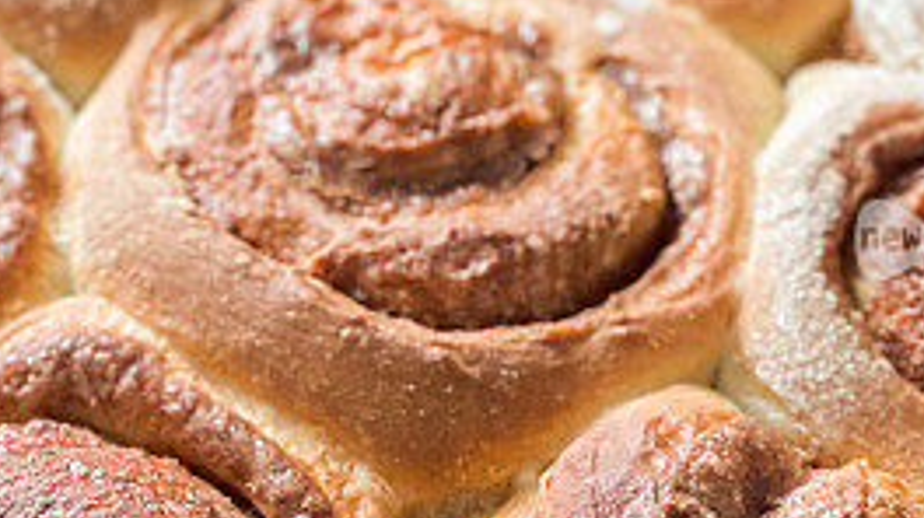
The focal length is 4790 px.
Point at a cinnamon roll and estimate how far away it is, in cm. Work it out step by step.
Pixel: (425, 190)
Edge pixels: (75, 155), (740, 225)
Apparent size = √((740 - 75)² + (225 - 155)²) = 669 px
Physical size ≈ 8.2 cm
Distance from the camera = focal length · physical size / apparent size = 4790 · 8.2 / 669 = 58.7 cm
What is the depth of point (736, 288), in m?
0.584
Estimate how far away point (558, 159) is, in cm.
59.4
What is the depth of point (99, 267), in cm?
58.3
